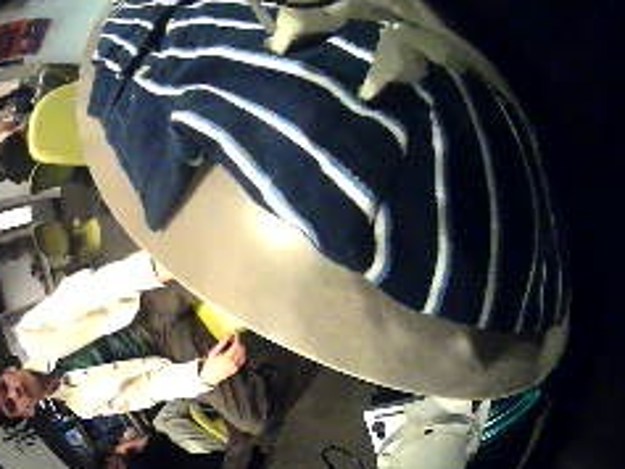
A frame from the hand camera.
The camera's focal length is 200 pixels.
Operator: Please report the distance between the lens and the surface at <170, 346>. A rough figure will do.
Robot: 43cm from the camera.
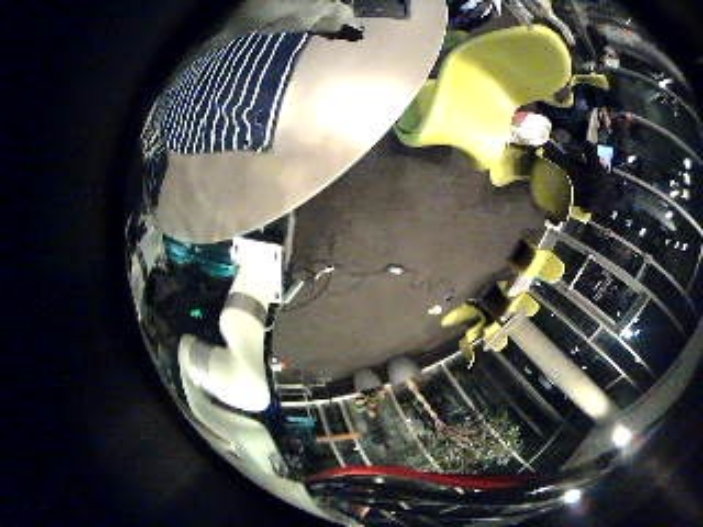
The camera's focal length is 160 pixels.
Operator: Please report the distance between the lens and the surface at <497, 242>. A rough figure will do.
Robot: 203cm from the camera.
